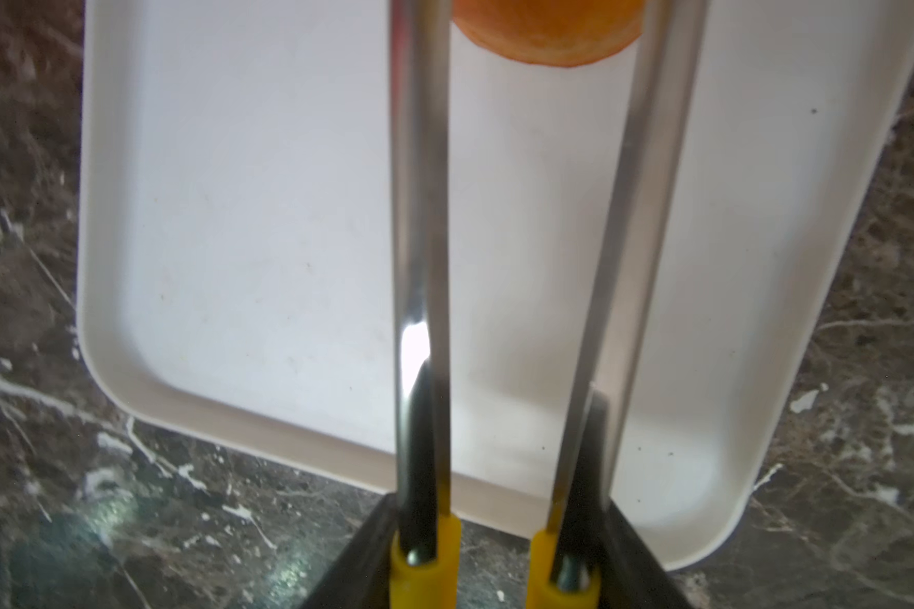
> you're the gripper. is the white tray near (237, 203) less than 20 centimeters from your fingertips? Write 1 for yes and 0 for no.
1
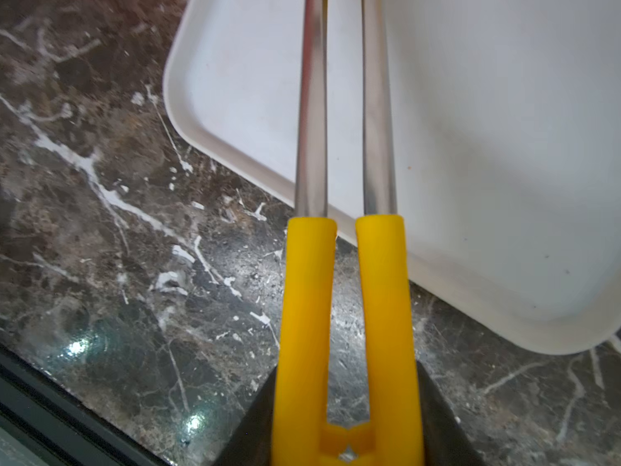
> you're the gripper. is the white tray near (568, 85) less than 40 centimeters from your fingertips? Write 1 for yes and 0 for no.
1
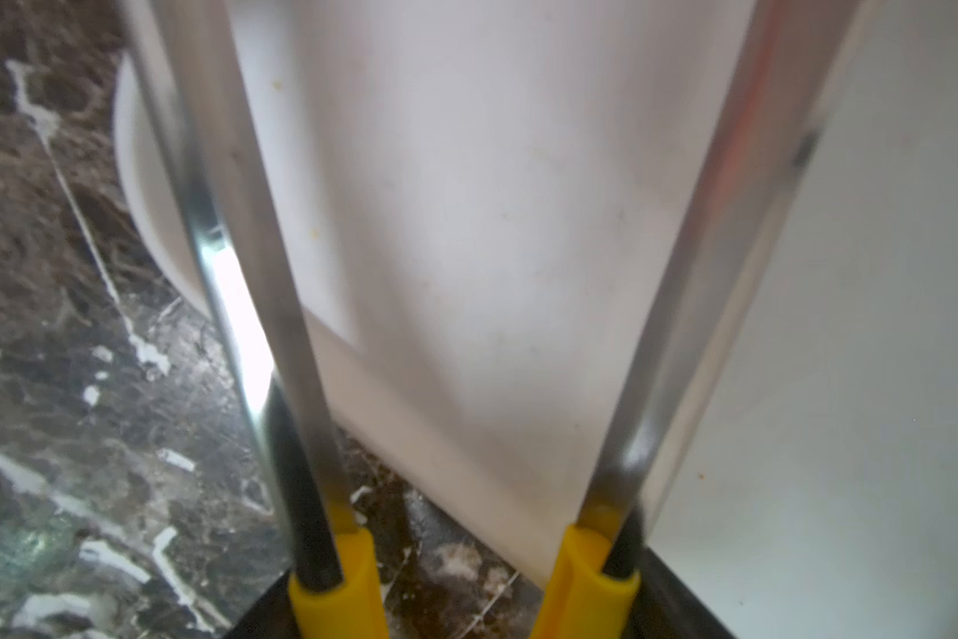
> you're the gripper. is the white tray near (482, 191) less than 17 centimeters from your fingertips? Write 1 for yes and 0 for no.
1
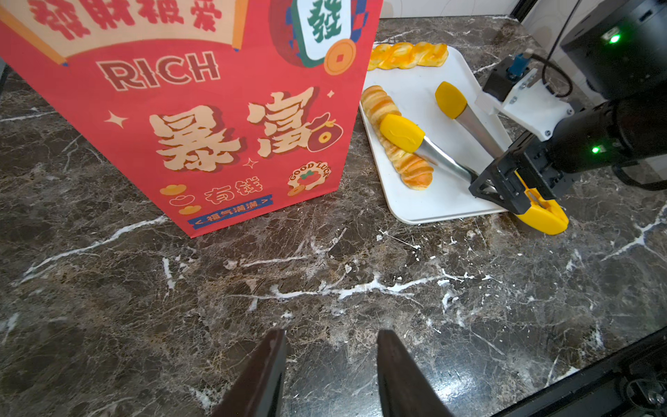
> you're the gripper. is the white tray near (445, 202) less than 16 centimeters from your fingertips? Write 1 for yes and 0 for no.
0
